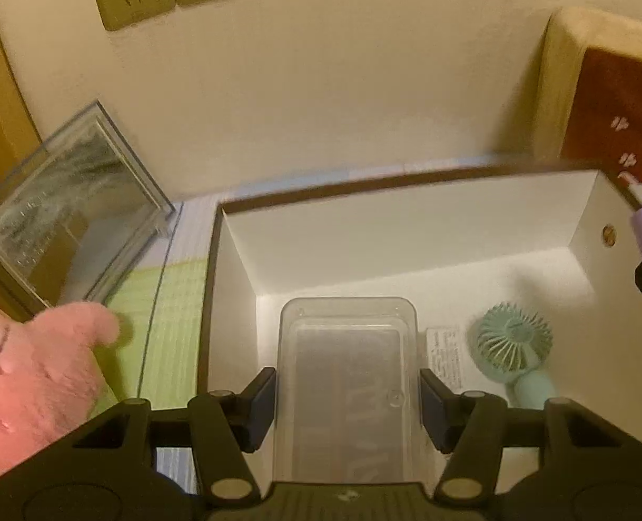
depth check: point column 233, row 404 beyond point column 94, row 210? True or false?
false
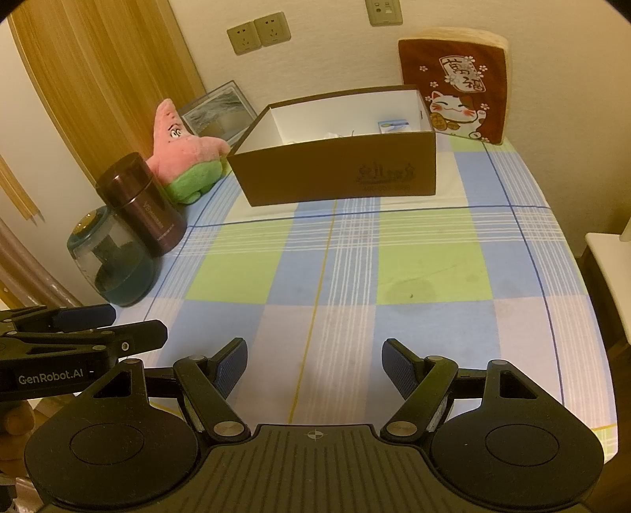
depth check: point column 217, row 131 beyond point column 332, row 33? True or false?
true
